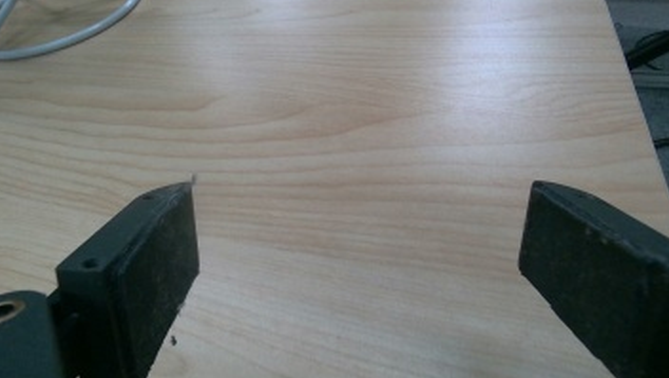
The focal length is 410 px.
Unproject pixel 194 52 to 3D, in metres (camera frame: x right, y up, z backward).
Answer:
(-0.088, 0.086, -0.256)

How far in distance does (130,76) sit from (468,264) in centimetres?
21.9

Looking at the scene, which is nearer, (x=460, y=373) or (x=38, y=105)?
(x=460, y=373)

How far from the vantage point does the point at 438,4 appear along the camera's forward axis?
26.2 cm

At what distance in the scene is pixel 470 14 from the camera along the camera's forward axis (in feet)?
0.822

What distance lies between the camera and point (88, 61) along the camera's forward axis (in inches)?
10.35

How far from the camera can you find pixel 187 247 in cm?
9.2

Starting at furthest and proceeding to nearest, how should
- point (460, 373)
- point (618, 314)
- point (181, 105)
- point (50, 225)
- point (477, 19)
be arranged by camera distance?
point (477, 19) > point (181, 105) > point (50, 225) > point (460, 373) > point (618, 314)

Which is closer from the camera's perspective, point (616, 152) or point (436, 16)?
point (616, 152)

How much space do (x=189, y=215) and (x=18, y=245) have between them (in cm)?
12.7

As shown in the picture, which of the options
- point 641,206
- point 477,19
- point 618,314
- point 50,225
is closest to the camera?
point 618,314

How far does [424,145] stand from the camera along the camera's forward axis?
184mm

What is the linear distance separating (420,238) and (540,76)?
0.116m

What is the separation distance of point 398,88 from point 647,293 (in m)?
0.162

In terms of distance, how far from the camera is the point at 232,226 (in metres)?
0.166

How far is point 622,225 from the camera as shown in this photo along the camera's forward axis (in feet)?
0.250

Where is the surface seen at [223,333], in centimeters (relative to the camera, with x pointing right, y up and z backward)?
(-3.7, -4.8, -13.8)

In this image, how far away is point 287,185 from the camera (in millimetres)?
177

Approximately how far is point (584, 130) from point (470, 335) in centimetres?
11.0

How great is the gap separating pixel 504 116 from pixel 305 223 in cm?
10.5

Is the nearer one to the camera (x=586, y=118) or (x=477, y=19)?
(x=586, y=118)

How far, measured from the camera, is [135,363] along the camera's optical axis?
0.223ft

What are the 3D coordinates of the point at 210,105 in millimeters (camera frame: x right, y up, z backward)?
(-67, 45, -219)
